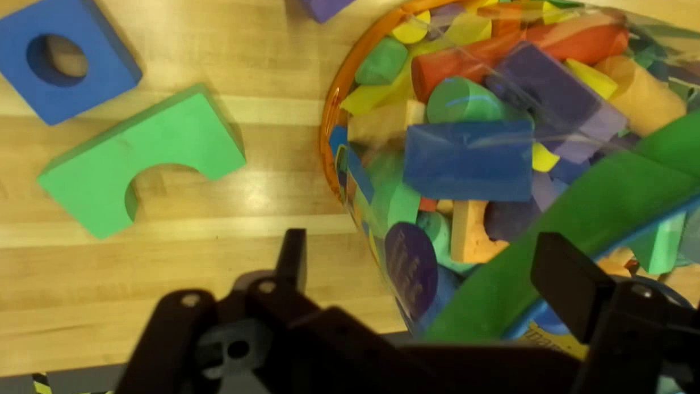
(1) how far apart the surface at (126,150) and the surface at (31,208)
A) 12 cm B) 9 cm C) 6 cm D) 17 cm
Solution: A)
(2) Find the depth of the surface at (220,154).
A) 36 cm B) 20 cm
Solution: A)
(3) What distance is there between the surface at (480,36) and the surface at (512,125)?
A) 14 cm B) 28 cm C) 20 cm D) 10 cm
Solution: D)
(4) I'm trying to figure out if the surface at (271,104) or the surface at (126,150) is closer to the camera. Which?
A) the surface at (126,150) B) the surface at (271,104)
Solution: A)
